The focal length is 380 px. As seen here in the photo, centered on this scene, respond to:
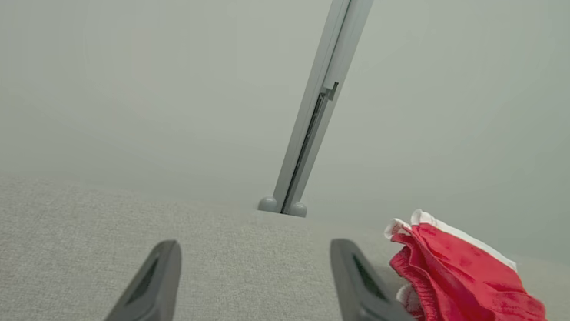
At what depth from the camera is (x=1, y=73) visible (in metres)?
0.619

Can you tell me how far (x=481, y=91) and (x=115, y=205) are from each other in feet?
2.448

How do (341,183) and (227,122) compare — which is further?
(341,183)

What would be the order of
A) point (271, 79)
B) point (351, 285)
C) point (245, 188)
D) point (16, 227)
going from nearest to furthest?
1. point (351, 285)
2. point (16, 227)
3. point (271, 79)
4. point (245, 188)

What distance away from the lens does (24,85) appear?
2.081 feet

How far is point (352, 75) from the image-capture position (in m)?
0.753

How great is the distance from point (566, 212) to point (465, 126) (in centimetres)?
41.9

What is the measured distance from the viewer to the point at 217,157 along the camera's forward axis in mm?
757

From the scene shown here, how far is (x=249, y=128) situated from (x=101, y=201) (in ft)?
1.315

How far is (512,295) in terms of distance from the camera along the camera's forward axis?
12.26 inches

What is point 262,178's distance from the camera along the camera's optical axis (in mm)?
795

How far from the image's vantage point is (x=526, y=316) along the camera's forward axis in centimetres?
28.5

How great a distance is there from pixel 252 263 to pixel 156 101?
45.5 centimetres

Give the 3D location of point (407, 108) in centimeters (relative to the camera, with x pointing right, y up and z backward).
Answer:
(24.7, 10.1, -80.1)

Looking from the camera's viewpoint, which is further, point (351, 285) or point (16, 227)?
point (16, 227)

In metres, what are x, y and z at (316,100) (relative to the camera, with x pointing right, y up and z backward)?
(0.061, 0.114, -0.761)

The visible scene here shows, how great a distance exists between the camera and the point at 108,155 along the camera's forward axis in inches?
27.91

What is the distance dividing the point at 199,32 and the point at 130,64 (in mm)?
130

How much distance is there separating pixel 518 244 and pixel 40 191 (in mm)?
1081

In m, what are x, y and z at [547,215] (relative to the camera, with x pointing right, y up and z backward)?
(0.666, -0.142, -0.982)

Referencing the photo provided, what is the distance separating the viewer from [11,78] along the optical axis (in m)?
0.625

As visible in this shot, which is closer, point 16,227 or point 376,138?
point 16,227

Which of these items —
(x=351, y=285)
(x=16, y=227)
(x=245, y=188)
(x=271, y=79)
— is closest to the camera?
(x=351, y=285)
